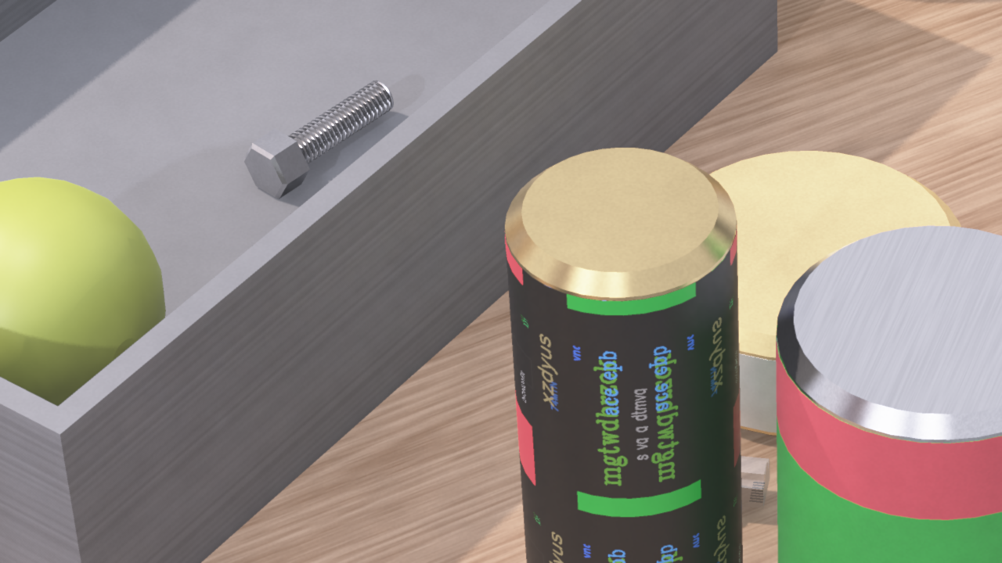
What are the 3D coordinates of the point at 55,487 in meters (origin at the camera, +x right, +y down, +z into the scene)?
(-0.108, 0.050, 0.975)

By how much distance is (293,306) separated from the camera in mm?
1022

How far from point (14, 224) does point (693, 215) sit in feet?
0.655

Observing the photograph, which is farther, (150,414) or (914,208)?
(914,208)

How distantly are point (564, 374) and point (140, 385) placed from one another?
0.117 meters

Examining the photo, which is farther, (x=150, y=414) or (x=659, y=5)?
(x=659, y=5)

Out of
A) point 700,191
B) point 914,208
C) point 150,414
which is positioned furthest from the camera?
point 914,208

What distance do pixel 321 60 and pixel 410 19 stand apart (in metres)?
0.032

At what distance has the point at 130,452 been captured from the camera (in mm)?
986

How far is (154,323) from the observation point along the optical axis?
1.045m

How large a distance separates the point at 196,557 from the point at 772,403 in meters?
0.153

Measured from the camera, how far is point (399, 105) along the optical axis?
1.168 metres

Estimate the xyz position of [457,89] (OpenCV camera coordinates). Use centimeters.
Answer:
(-1.1, -5.0, 105.4)

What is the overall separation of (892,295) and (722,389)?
45 mm

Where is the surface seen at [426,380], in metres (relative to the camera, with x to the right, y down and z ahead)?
(-0.020, 0.027, 1.081)

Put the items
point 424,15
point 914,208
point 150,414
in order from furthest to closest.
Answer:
1. point 424,15
2. point 914,208
3. point 150,414

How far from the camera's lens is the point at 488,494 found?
3.429 feet

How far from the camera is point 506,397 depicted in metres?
1.074

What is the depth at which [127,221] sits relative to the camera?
1.047 metres

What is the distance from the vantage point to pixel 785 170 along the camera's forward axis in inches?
42.73

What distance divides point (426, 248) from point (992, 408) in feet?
0.700

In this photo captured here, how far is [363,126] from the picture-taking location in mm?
1154

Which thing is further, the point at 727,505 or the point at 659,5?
the point at 659,5
